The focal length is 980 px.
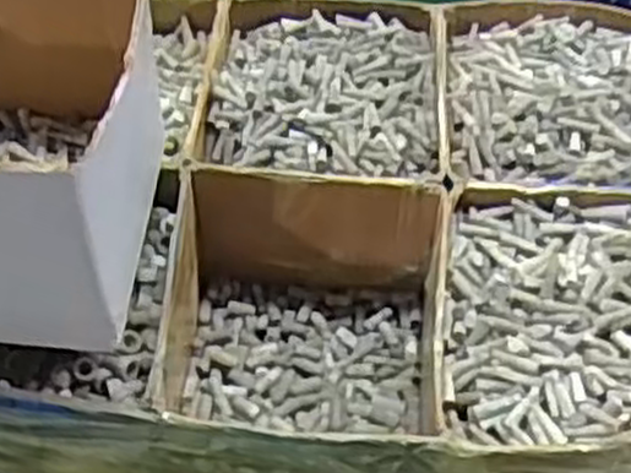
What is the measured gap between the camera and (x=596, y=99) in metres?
0.506

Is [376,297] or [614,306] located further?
[376,297]

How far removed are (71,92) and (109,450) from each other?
17.2cm

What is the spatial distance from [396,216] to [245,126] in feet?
0.299

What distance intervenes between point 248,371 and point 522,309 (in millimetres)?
144

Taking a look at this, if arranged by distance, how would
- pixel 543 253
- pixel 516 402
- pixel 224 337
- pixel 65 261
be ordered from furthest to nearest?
1. pixel 224 337
2. pixel 543 253
3. pixel 516 402
4. pixel 65 261

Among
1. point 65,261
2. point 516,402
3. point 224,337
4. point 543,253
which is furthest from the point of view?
point 224,337

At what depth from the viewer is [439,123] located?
0.504m

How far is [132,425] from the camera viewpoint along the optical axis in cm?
40.3

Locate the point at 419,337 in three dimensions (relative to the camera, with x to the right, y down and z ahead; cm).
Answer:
(5.4, 5.3, 51.8)

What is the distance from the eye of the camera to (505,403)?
16.26 inches

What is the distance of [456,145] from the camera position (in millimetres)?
490

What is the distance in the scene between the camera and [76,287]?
378 mm

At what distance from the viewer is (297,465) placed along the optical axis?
0.414 meters

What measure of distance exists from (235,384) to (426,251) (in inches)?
4.66

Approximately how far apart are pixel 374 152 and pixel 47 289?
0.186m

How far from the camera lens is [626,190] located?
47.5 cm

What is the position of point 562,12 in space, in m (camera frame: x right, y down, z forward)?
(0.135, -0.122, 0.551)

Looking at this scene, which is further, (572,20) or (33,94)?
(572,20)

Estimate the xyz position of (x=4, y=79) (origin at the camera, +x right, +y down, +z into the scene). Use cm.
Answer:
(-15.0, -7.6, 46.6)

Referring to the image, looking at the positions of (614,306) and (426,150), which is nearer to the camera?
(614,306)

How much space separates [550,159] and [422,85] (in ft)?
0.266

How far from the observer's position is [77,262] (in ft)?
1.194
